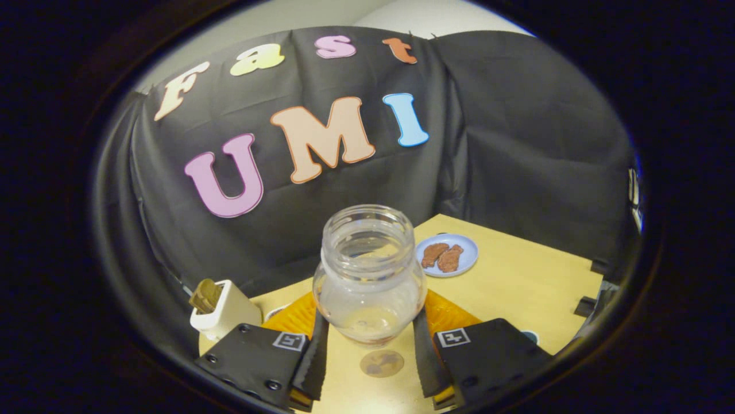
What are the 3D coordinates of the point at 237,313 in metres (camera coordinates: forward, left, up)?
(0.284, 0.307, -0.259)

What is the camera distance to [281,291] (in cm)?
48.9

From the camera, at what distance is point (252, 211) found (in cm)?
52.8

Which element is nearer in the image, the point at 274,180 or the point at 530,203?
the point at 274,180

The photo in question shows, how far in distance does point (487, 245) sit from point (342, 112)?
2.307 feet

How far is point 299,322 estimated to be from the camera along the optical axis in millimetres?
85

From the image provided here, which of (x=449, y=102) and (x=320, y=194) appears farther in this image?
(x=449, y=102)

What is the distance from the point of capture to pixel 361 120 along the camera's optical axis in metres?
0.614

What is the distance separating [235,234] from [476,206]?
1.192 m

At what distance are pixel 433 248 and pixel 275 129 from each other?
65.8 centimetres

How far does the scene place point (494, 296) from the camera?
0.324 m

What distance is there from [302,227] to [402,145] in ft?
1.743

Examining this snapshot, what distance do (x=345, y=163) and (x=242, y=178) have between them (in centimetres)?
35.8

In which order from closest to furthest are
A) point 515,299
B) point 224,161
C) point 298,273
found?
point 515,299 < point 224,161 < point 298,273

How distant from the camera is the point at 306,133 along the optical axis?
541 millimetres

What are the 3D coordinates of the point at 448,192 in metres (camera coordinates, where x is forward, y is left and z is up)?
(0.894, -0.383, 0.127)

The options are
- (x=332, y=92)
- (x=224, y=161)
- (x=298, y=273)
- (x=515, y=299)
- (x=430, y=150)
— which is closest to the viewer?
(x=515, y=299)

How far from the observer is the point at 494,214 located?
916mm

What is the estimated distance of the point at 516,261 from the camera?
15.56 inches

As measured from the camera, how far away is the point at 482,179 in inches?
36.34

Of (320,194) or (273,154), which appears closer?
(273,154)

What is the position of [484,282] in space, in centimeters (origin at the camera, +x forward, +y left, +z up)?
(37.5, -27.6, -19.1)

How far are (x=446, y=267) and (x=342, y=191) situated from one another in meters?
0.439
